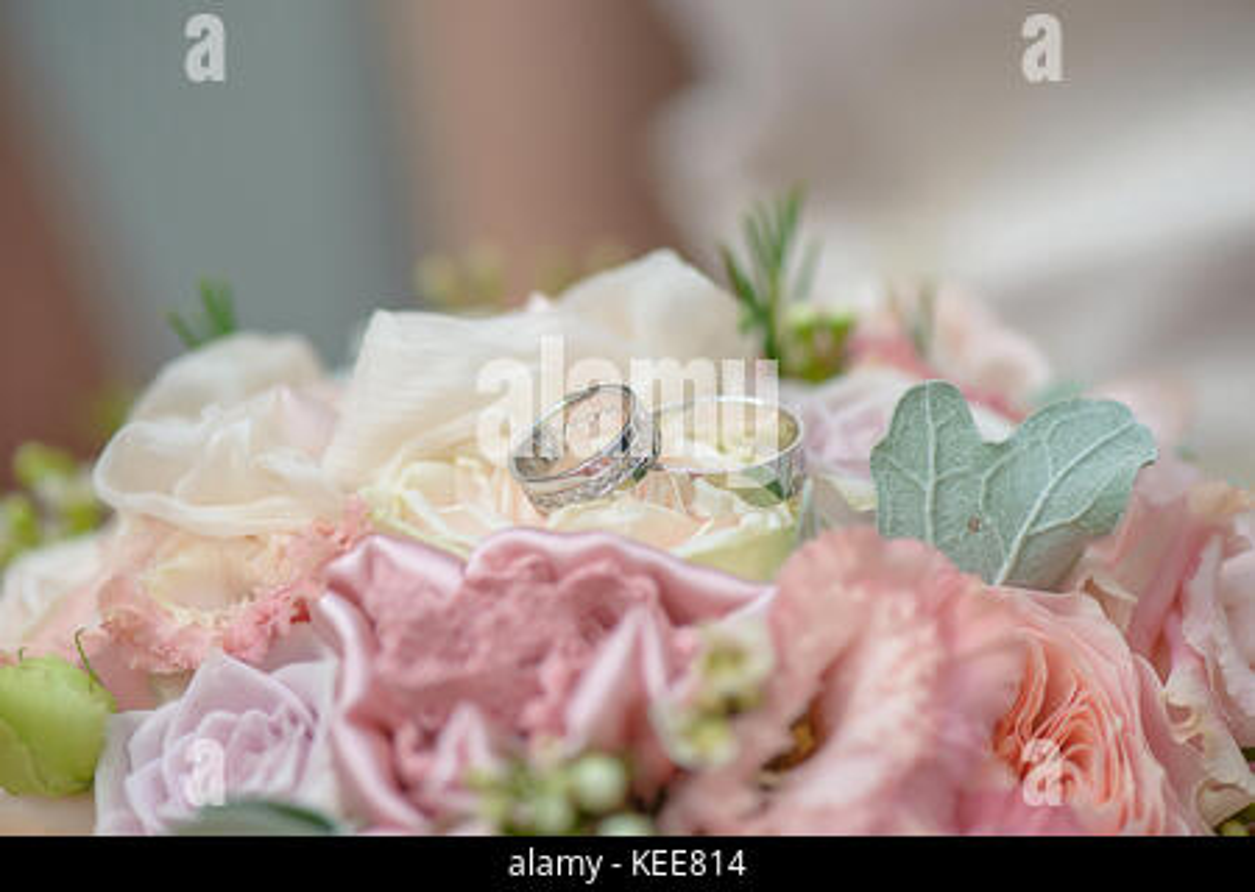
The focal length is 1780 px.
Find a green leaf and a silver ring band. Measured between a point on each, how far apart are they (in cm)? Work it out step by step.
Green leaf: at (1008, 483), depth ≈ 23.5 cm
Silver ring band: at (592, 469), depth ≈ 23.3 cm
Offset in the image plane ≈ 5.5 cm
Depth offset = 23.5 − 23.3 = 0.2 cm
Distance = √(offset in the image plane² + depth offset²) = √(5.5² + 0.2²) = 5.5 cm
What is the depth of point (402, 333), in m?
0.245
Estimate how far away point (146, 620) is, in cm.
23.8
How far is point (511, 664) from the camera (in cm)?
20.1
